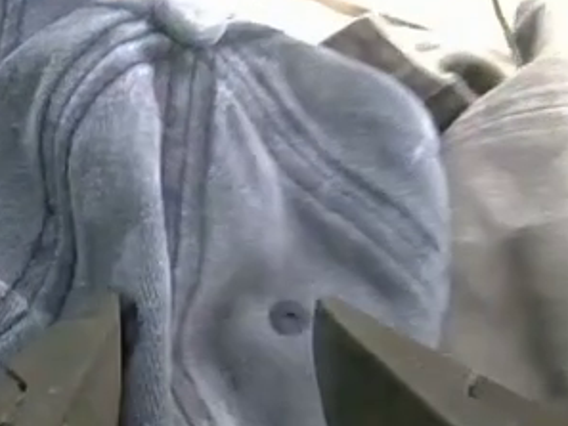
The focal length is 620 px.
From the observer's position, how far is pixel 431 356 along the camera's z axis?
0.09 metres

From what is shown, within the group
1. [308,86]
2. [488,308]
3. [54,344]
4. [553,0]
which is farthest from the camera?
[553,0]

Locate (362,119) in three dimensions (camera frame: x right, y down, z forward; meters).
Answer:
(0.018, -0.023, 0.157)

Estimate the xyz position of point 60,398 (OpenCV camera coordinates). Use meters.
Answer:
(-0.025, 0.021, 0.065)

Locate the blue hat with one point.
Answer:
(31, 191)

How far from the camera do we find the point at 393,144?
0.516ft

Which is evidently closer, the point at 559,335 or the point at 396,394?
the point at 396,394

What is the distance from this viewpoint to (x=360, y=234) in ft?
0.49

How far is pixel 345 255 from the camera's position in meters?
0.15

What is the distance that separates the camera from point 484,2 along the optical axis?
3091 mm

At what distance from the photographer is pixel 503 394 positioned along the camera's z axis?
2.97 inches

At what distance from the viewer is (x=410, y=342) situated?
0.293ft

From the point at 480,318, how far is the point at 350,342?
0.329 feet

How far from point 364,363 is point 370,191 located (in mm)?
72

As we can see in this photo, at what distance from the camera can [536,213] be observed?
0.17 meters

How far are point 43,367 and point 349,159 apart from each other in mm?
98
